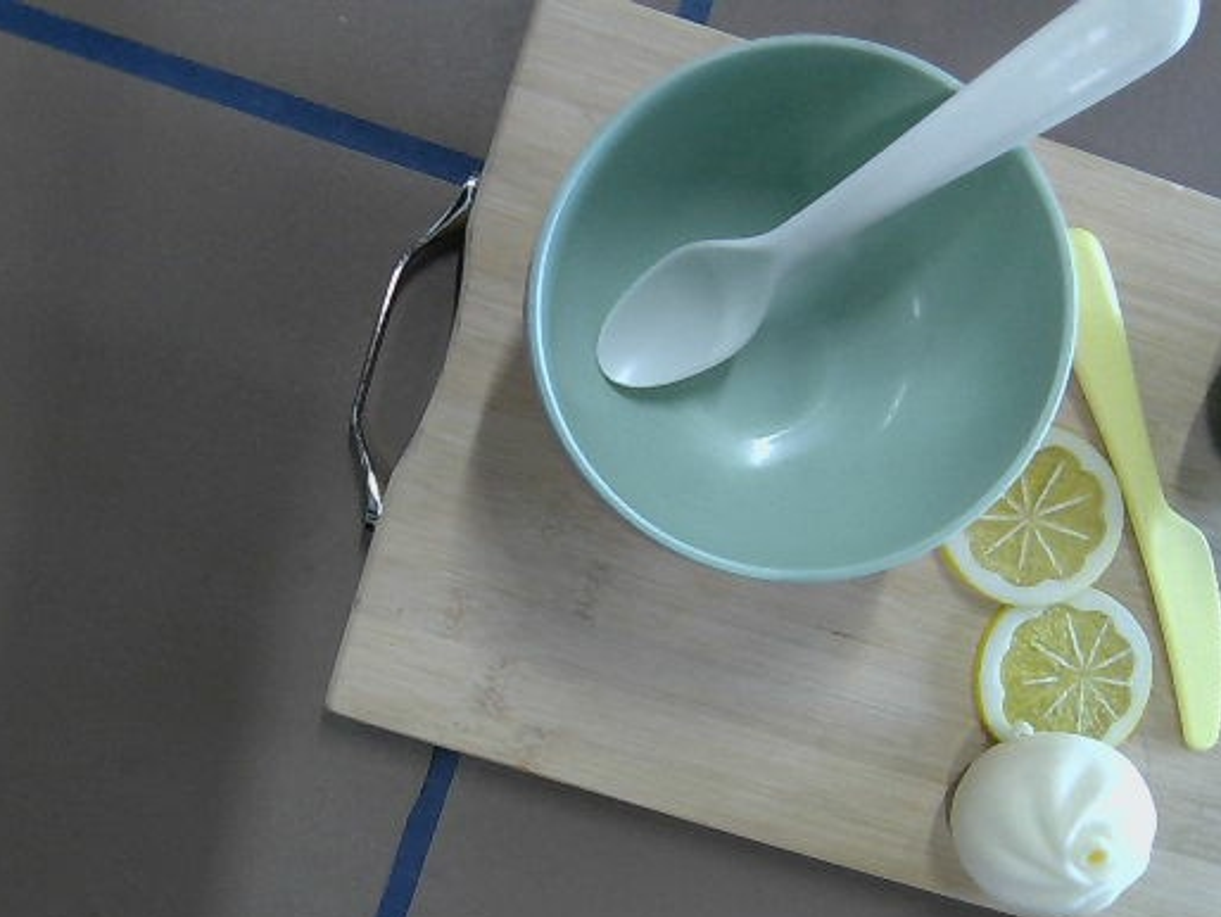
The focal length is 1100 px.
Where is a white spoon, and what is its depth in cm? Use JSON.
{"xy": [694, 307], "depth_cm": 31.1}
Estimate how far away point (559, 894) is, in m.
0.367
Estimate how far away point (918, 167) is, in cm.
27.3
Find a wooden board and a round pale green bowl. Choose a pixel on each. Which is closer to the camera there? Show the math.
Wooden board: at (526, 635), depth: about 35.2 cm
Round pale green bowl: at (896, 390), depth: about 31.7 cm
Comparison: 31.7 < 35.2
Closer: round pale green bowl
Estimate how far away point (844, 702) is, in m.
0.358
